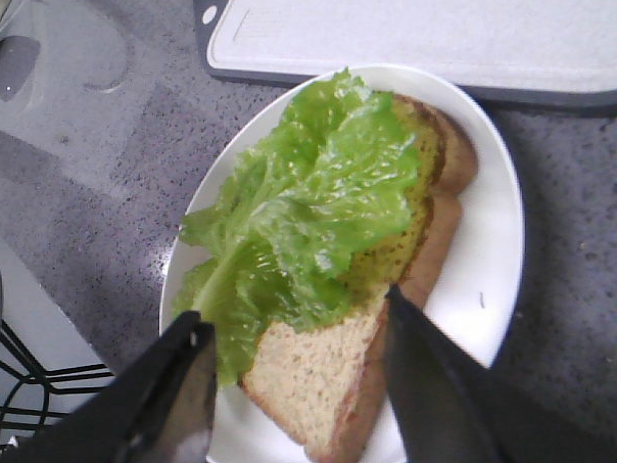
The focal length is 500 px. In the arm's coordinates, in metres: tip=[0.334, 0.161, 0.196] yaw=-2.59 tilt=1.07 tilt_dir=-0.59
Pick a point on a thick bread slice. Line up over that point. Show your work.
Thick bread slice: pixel (318, 381)
Spot straight below the gripper: (452, 402)
Offset right in the picture: about -0.041 m
Offset up in the picture: about 0.010 m
Picture right, in the arm's axes = (cos(yaw), sin(yaw)) = (cos(-2.59), sin(-2.59)) = (-0.852, -0.524)
Picture up, in the arm's axes = (-sin(yaw), cos(yaw)) = (0.524, -0.852)
Move = offset right * picture right + offset up * picture up = -0.041 * (-0.852, -0.524) + 0.010 * (0.524, -0.852) = (0.040, 0.013) m
New position = tip + move = (0.334, 0.161) + (0.040, 0.013) = (0.374, 0.174) m
Length of the move = sqrt(0.040^2 + 0.013^2) = 0.042 m
Lined up before the move (within 0.02 m)? 0.042 >= 0.02, so no
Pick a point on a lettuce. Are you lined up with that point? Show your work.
Lettuce: pixel (312, 196)
Spot straight below the gripper: (452, 402)
Offset right in the picture: about -0.026 m
Offset up in the picture: about 0.075 m
Picture right, in the arm's axes = (cos(yaw), sin(yaw)) = (cos(-2.59), sin(-2.59)) = (-0.852, -0.524)
Picture up, in the arm's axes = (-sin(yaw), cos(yaw)) = (0.524, -0.852)
Move = offset right * picture right + offset up * picture up = -0.026 * (-0.852, -0.524) + 0.075 * (0.524, -0.852) = (0.061, -0.050) m
New position = tip + move = (0.334, 0.161) + (0.061, -0.050) = (0.395, 0.111) m
Length of the move = sqrt(0.061^2 + (-0.050)^2) = 0.079 m
Lined up (within 0.02 m)? 0.079 >= 0.02, so no
